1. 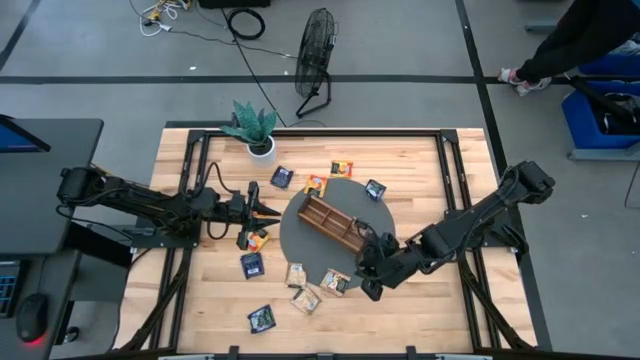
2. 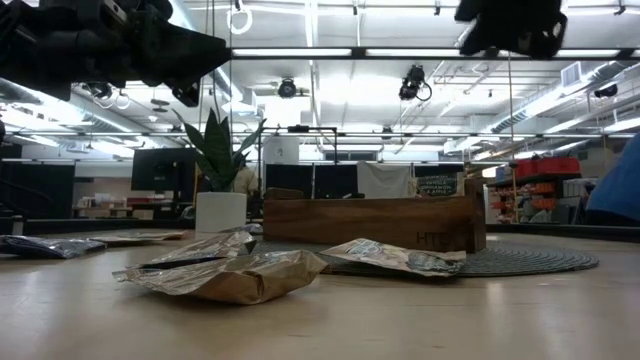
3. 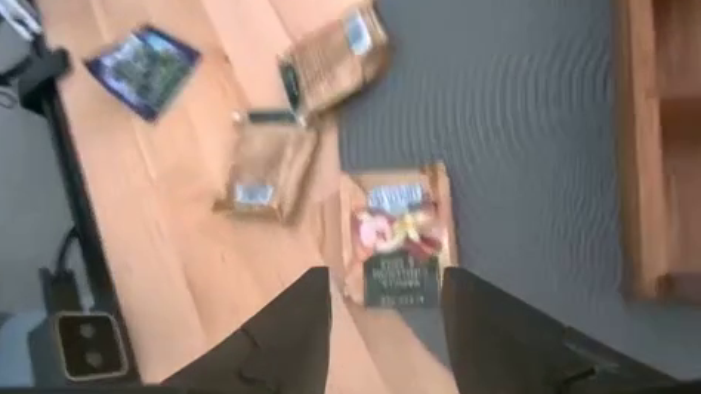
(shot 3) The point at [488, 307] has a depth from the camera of 8.4 centimeters.
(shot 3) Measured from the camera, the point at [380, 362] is 25.6 centimeters away.
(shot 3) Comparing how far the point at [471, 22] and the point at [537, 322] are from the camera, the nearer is the point at [537, 322].
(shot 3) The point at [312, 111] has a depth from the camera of 29.7 centimeters.
